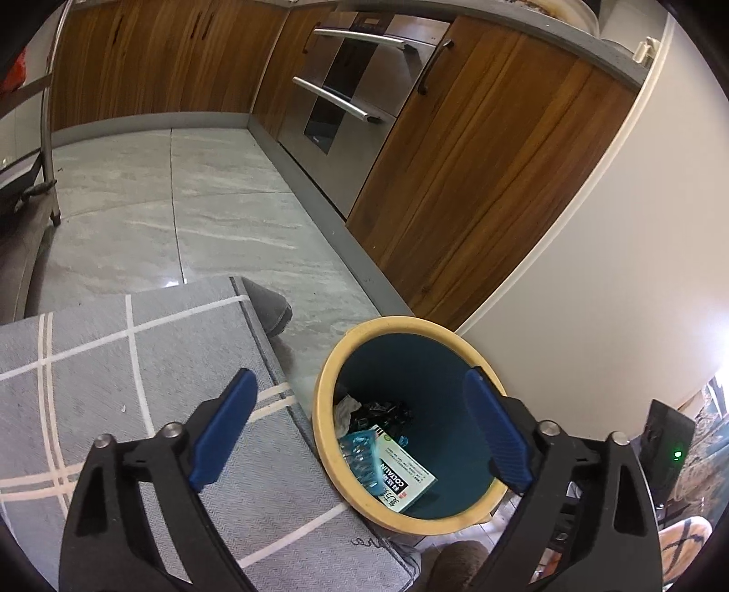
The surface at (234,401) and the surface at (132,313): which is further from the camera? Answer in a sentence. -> Comparing the surface at (234,401) with the surface at (132,313), the object at greater depth is the surface at (132,313).
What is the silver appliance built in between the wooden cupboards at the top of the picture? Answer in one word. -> Oven
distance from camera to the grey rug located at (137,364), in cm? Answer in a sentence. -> From where the picture was taken, the grey rug located at (137,364) is about 20.2 cm away.
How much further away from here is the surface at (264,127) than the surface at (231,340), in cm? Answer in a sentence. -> The camera's distance to the surface at (264,127) is greater than its distance to the surface at (231,340) by 81.5 cm.
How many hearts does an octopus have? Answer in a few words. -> Three hearts.
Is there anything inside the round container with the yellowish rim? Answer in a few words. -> Yes, a few items.
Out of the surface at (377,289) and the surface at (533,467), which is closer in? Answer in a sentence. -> Of the surface at (377,289) and the surface at (533,467), the lower depth value goes to the surface at (533,467).
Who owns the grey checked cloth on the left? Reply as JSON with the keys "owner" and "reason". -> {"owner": null, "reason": "The photo can't show who owns the cloth."}
